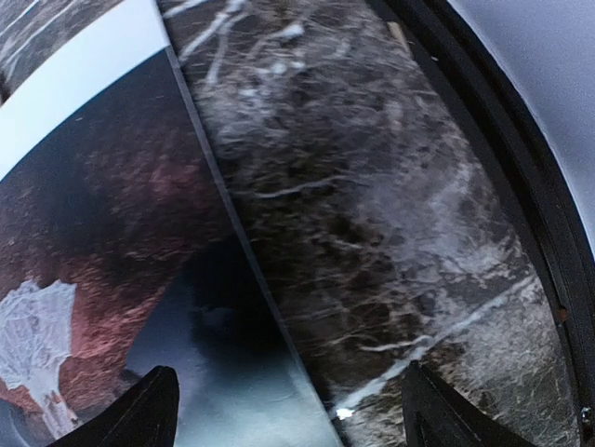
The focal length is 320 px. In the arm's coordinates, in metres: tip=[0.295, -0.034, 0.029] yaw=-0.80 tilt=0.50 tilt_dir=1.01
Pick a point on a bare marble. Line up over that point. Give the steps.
Bare marble: at (391, 256)
Going straight down, the gripper lands at: (295, 368)
Error right in the image ≈ 0.034 m
Error up in the image ≈ 0.041 m
Image right, in the arm's axes = (cos(yaw), sin(yaw)) = (cos(-0.80), sin(-0.80)) = (0.697, -0.717)
Image up, in the arm's axes = (-sin(yaw), cos(yaw)) = (0.717, 0.697)
Move = error right × image right + error up × image up = 0.034 × (0.697, -0.717) + 0.041 × (0.717, 0.697) = (0.053, 0.004) m
New position = tip + move = (0.295, -0.034) + (0.053, 0.004) = (0.348, -0.030) m
Length of the move = √(0.053² + 0.004²) = 0.053 m
Lined up to begin with (within 0.02 m)? 0.053 ≥ 0.02, so no
